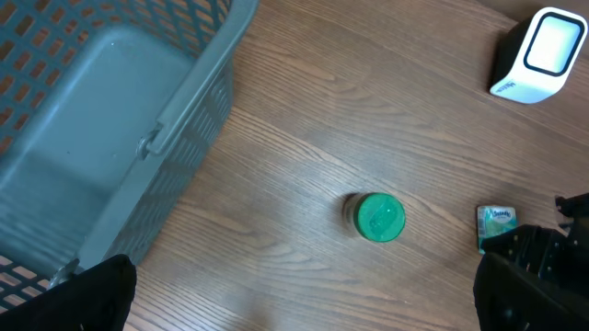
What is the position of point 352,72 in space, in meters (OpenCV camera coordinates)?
(0.095, -0.158, 0.502)

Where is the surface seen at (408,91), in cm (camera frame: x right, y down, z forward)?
(19.1, -12.7, 50.7)

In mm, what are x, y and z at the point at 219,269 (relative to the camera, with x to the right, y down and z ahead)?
(-115, 157, 452)

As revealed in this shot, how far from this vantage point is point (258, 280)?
45.5 centimetres

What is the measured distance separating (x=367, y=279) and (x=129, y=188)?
1.266ft

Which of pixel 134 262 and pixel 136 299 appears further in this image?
pixel 136 299

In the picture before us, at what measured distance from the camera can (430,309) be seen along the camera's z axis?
1.548 feet

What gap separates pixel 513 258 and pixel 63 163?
0.65 metres

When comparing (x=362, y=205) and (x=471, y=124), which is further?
(x=471, y=124)

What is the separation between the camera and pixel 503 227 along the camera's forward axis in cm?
47.7

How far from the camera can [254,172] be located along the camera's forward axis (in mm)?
471

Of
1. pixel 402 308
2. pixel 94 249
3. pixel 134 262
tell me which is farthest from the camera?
pixel 402 308

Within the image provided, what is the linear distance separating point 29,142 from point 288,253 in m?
0.42

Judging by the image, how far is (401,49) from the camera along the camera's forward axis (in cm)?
51.4

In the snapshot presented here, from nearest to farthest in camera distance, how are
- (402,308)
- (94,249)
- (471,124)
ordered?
(94,249) → (402,308) → (471,124)

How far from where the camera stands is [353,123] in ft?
1.62

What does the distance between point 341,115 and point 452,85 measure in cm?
20.5

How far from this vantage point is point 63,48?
42.6 centimetres

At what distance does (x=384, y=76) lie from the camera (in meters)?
0.51

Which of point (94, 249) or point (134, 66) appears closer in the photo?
point (94, 249)

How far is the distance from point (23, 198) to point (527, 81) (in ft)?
2.58

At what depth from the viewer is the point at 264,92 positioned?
0.48 metres

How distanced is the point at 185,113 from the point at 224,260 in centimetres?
30.5
